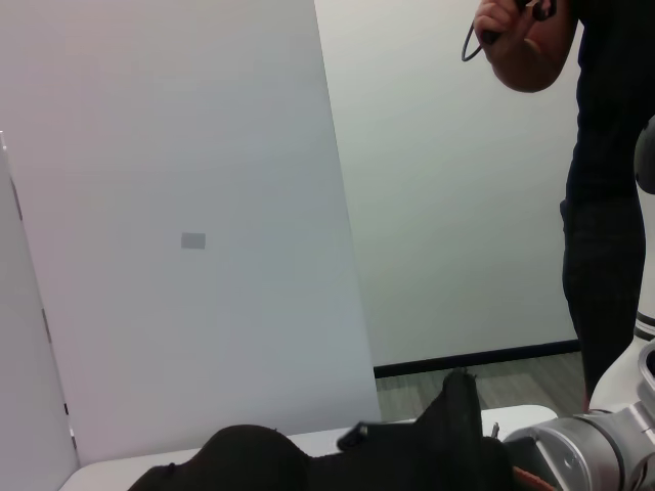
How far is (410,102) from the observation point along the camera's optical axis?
261.8 cm

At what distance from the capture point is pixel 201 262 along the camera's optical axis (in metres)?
0.801

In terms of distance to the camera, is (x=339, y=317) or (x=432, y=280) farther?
(x=432, y=280)

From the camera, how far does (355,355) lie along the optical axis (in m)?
0.821

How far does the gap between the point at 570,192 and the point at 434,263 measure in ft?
5.173

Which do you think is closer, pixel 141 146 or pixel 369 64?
pixel 141 146

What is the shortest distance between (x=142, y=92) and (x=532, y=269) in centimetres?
241.0

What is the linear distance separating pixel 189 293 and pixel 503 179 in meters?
2.174

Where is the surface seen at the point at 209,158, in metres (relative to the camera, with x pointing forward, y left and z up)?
(0.783, 0.140, 0.114)

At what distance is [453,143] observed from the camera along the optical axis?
267.2 cm

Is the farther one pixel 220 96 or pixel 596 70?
pixel 596 70

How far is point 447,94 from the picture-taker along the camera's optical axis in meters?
2.618

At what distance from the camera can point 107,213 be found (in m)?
0.788

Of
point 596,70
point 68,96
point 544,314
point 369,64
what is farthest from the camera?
point 544,314

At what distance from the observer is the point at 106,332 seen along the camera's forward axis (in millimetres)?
808

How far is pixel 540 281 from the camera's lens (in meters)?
2.871

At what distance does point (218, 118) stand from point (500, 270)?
228.7 cm

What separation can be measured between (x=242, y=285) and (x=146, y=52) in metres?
0.310

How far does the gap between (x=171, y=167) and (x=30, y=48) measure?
21.5cm

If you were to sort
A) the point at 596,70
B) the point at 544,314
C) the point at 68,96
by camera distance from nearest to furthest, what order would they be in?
the point at 68,96, the point at 596,70, the point at 544,314

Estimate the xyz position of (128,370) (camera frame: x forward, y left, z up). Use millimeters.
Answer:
(815, 250, -159)

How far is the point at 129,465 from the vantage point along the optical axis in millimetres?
797

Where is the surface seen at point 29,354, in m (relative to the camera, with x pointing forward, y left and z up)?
(0.758, 0.351, -0.128)
